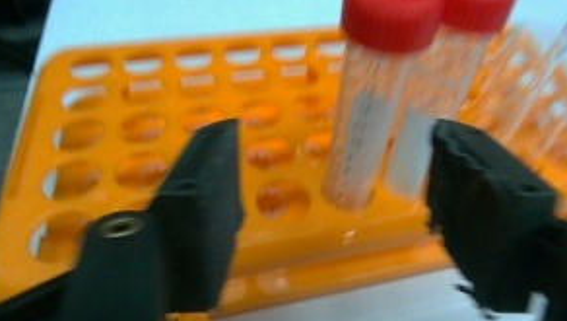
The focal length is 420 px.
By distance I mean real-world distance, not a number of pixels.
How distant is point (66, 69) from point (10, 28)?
1324mm

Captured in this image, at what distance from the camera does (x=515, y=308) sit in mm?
78

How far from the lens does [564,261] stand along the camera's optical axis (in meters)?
0.066

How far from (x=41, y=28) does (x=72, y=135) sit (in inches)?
53.75

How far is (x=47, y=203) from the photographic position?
137mm

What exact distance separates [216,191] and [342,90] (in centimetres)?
5.0

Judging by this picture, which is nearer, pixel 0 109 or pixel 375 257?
pixel 375 257

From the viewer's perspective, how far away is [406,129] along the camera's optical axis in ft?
0.409

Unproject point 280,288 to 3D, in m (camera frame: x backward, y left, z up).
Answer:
(-0.152, 0.001, -0.045)

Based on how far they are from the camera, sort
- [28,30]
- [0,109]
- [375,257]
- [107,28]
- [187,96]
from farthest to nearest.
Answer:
[28,30], [0,109], [107,28], [187,96], [375,257]

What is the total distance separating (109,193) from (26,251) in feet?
0.093

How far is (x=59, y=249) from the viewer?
134 millimetres

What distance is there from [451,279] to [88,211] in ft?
0.463

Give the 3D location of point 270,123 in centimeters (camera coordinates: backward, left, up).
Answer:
(-17.0, 0.5, 1.5)

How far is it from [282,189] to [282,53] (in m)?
0.091

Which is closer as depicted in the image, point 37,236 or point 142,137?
point 37,236

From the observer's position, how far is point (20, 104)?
1.201 metres

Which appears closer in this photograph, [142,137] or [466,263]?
[466,263]

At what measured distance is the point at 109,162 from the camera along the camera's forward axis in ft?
0.495

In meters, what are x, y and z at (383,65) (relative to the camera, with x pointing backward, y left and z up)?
(-0.099, -0.024, 0.023)

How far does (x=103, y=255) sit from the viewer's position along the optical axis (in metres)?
0.065

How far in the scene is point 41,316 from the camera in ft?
0.222

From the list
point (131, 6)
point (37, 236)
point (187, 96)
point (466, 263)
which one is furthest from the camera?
point (131, 6)
